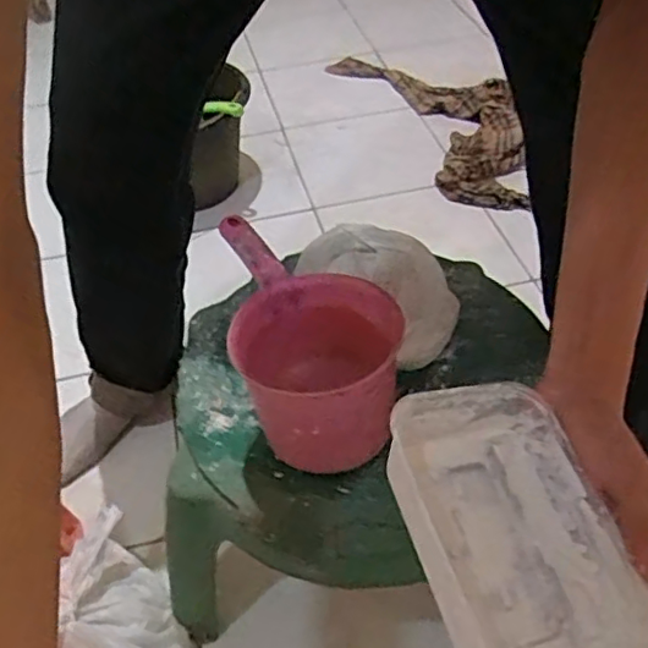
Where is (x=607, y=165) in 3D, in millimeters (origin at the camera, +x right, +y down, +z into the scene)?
(179, -100, 434)

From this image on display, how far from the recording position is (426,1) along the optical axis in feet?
5.91

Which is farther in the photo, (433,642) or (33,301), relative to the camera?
(433,642)

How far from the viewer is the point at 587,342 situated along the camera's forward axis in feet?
1.42

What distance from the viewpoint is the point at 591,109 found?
1.447ft

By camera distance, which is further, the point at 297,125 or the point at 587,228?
the point at 297,125

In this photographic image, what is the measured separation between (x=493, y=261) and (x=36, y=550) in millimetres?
1065

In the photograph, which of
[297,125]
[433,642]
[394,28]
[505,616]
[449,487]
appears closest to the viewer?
[505,616]

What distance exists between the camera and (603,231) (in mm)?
436

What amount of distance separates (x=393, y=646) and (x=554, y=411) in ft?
1.38

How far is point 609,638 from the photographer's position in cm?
38.1

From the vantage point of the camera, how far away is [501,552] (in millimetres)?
412

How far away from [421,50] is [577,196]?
4.888ft

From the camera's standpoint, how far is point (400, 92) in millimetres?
1574

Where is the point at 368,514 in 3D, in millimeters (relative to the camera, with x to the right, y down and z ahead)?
(37, 159, 575)

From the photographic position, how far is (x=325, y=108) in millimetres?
1588

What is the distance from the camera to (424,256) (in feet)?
2.28

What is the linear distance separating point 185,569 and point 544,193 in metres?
0.48

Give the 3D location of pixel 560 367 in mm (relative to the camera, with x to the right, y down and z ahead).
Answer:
(153, 28, 443)

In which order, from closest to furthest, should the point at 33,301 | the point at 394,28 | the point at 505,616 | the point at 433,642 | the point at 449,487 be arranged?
the point at 33,301, the point at 505,616, the point at 449,487, the point at 433,642, the point at 394,28

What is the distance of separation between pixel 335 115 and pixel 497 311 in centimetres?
96.4

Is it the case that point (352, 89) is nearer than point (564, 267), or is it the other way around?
point (564, 267)

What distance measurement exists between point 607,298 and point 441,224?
34.15 inches
